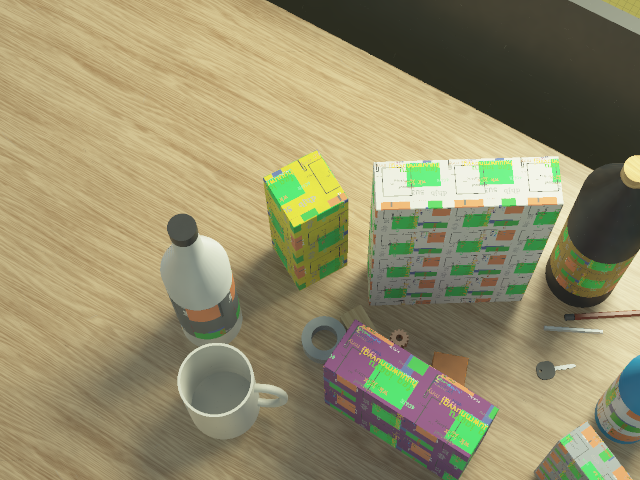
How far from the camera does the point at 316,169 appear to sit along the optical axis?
1311mm

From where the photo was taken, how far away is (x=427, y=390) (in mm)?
1262

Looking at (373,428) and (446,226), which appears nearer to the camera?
(446,226)

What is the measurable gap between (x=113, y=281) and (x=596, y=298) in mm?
598

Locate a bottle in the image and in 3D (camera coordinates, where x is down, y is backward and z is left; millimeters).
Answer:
(200, 284), at (48, -1265, 128)

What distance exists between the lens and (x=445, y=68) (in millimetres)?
1699

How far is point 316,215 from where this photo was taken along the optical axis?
4.235 feet

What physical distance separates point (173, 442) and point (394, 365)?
309mm

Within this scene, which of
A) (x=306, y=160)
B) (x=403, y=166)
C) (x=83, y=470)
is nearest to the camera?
(x=403, y=166)

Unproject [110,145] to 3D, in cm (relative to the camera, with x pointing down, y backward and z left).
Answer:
(-12.5, -155.9, 27.6)

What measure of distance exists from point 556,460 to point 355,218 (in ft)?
1.357

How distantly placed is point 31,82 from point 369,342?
0.632 m

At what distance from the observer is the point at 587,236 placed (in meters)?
1.285

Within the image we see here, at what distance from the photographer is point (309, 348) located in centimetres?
143.2

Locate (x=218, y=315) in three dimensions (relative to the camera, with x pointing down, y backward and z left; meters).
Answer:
(0.086, -1.349, 0.116)

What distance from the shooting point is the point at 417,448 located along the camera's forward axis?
4.382 ft

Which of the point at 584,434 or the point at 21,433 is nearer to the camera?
the point at 584,434

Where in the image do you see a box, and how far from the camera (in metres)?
(406,401), 1.258 metres

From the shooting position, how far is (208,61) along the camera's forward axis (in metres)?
1.604
